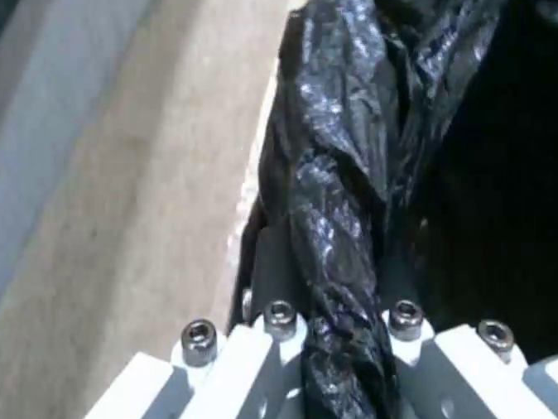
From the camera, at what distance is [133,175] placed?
0.451 meters

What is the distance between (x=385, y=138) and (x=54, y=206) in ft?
1.383

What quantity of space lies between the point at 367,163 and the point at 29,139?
1.263 ft

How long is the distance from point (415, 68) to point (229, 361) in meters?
0.081

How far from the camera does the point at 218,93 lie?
494 mm

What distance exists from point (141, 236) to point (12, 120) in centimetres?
13.9

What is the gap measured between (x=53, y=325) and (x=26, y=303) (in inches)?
1.35

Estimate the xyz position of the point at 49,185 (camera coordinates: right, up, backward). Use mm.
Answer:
(-245, 19, -434)

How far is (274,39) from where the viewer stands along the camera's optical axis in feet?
1.734

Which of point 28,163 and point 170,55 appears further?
point 170,55

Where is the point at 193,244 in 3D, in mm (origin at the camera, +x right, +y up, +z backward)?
(-89, -27, -423)

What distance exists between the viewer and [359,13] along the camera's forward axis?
0.381 feet

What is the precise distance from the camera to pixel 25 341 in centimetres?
38.4

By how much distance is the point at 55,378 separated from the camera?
37.3cm

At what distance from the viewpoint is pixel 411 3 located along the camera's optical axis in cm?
11.7

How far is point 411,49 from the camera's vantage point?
118mm

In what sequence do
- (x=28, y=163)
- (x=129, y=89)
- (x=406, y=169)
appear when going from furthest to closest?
1. (x=129, y=89)
2. (x=28, y=163)
3. (x=406, y=169)

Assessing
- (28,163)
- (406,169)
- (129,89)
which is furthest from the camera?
(129,89)

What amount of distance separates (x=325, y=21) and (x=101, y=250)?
36.6cm

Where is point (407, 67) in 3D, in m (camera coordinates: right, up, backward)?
(0.037, 0.030, -0.116)

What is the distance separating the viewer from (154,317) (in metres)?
0.396

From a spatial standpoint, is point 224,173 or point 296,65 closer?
point 296,65
